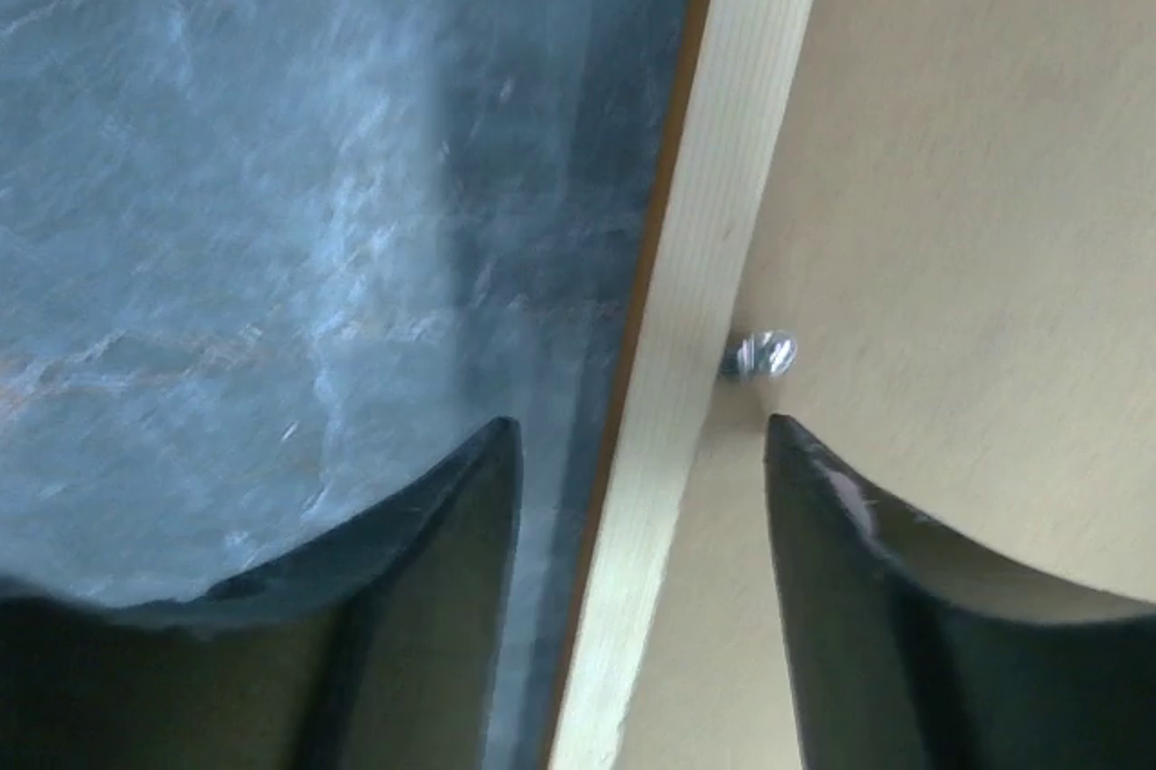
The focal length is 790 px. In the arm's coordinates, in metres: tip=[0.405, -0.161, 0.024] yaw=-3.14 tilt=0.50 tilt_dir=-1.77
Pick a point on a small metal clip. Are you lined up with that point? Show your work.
Small metal clip: at (758, 356)
Going straight down, the gripper lands at: (636, 419)
Gap right in the image ≈ 0.025 m
Gap up in the image ≈ 0.010 m
Image right, in the arm's axes = (cos(yaw), sin(yaw)) = (cos(-3.14), sin(-3.14)) = (-1.000, -0.002)
Image up, in the arm's axes = (-sin(yaw), cos(yaw)) = (0.002, -1.000)
Move = gap right × image right + gap up × image up = 0.025 × (-1.000, -0.002) + 0.010 × (0.002, -1.000) = (-0.025, -0.010) m
Goal = tip + move = (0.405, -0.161) + (-0.025, -0.010) = (0.380, -0.171) m
Length of the move = √((-0.025)² + (-0.010)²) = 0.027 m
Lined up (within 0.02 m)? 0.027 ≥ 0.02, so no
